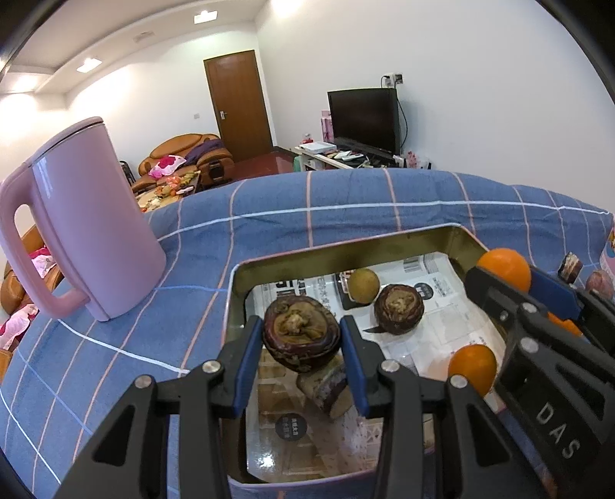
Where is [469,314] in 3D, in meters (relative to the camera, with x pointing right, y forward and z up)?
(0.139, 0.153, -0.042)

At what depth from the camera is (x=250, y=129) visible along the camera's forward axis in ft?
11.67

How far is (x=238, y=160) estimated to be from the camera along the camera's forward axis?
148.30 inches

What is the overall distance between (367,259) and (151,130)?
4.20m

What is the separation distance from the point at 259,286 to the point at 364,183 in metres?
0.15

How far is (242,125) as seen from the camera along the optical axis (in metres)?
3.46

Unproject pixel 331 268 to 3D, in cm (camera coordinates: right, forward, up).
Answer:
(2.5, 19.2, -0.4)

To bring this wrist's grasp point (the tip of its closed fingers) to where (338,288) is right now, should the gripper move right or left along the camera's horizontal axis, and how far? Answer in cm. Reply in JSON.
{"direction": "right", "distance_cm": 3.2}

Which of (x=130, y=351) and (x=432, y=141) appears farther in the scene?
(x=432, y=141)

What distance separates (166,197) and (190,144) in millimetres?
1963

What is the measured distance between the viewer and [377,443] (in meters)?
0.10

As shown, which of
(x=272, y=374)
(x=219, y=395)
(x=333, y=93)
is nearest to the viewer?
(x=219, y=395)

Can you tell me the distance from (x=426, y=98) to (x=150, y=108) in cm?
386.6

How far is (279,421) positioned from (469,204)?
0.883 ft

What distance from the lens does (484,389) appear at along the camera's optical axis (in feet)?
0.29

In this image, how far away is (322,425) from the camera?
0.379 ft

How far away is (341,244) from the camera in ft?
0.58

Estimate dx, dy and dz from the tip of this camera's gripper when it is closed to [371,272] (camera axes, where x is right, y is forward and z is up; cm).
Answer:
(5.4, 4.6, 2.7)

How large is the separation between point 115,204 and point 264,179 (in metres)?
0.18

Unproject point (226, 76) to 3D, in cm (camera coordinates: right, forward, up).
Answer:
(-123.7, 286.3, 311.2)

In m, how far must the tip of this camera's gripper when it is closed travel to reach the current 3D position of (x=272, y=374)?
0.05

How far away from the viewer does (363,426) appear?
0.11 metres

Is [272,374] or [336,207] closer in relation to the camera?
[272,374]

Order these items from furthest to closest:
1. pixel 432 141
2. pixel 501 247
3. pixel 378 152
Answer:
1. pixel 378 152
2. pixel 432 141
3. pixel 501 247

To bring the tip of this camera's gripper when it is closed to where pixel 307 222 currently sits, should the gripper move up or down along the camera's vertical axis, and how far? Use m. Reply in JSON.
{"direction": "up", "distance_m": 0.076}

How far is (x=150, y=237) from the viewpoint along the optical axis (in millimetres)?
258

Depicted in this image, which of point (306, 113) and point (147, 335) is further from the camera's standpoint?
point (306, 113)
